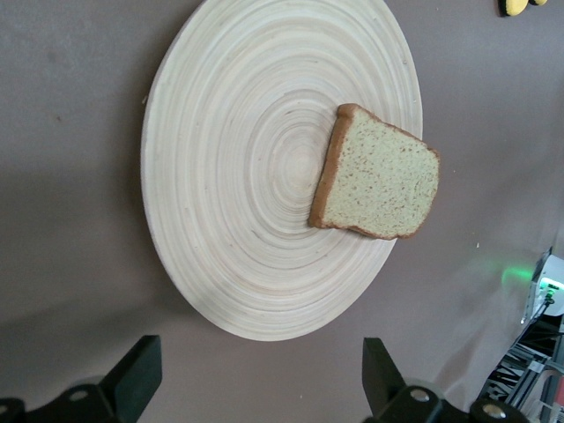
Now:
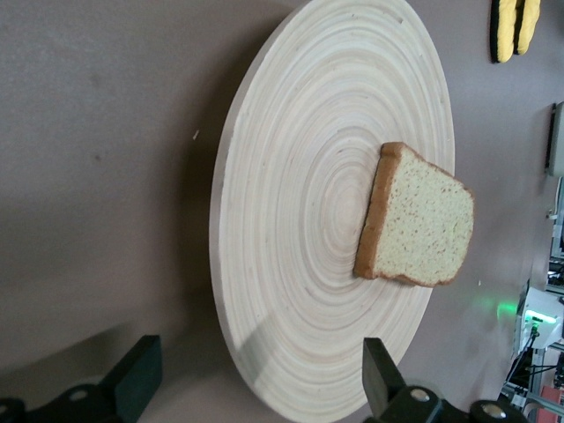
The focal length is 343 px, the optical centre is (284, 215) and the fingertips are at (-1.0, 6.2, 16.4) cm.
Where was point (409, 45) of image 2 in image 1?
[359, 9]
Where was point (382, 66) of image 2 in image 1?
[331, 32]
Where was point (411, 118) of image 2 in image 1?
[372, 80]
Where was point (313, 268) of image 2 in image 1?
[261, 215]
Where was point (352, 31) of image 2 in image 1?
[287, 1]
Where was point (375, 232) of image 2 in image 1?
[327, 186]
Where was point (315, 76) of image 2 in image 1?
[249, 45]
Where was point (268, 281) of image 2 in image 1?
[209, 222]
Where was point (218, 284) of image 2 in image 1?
[149, 218]
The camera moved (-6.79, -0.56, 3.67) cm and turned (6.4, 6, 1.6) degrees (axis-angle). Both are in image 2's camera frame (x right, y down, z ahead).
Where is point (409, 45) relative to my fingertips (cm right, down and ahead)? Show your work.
Same point in image 1: (359, 9)
Lens distortion: small
Without the rotation = (359, 9) rotated by (-6.4, -6, -1.6) degrees = (314, 59)
Shift in x = 314 - 409 = -95 px
Pixels from centre = 314 - 284 = 30 px
Depth = (focal length × move right - pixels from centre × move ahead) / shift = (343 × (-6.79) - 30 × 3.67) / (-95) = (-2328.97 - 110.1) / (-95) = -2439.07 / (-95) = 25.7 cm
Right of the camera ≈ 9.4 cm
Down from the camera ≈ -12.9 cm
From the fingertips = (right, down, depth) - fingertips = (9.4, -12.9, 25.7) - (-1.0, 6.2, 16.4) = (10.4, -19.1, 9.3) cm
Would closing now pinch that exact spot? no
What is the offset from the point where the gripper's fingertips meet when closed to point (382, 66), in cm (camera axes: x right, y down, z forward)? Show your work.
Same point in image 1: (331, 32)
Lens distortion: small
Without the rotation = (331, 32) rotated by (-6.4, -6, -1.6) degrees = (289, 79)
Shift in x = 289 - 382 = -93 px
Pixels from centre = 289 - 284 = 5 px
Depth = (focal length × move right - pixels from centre × move ahead) / shift = (343 × (-6.79) - 5 × 3.67) / (-93) = (-2328.97 - 18.35) / (-93) = -2347.32 / (-93) = 25.2 cm
Right of the camera = (x - centre x) × depth / focal length = (382 - 284) × 25.2 / 343 = 7.2 cm
Down from the camera = (y - centre y) × depth / focal length = (66 - 215) × 25.2 / 343 = -10.9 cm
From the fingertips = (right, down, depth) - fingertips = (7.2, -10.9, 25.2) - (-1.0, 6.2, 16.4) = (8.2, -17.1, 8.8) cm
Would closing now pinch that exact spot? no
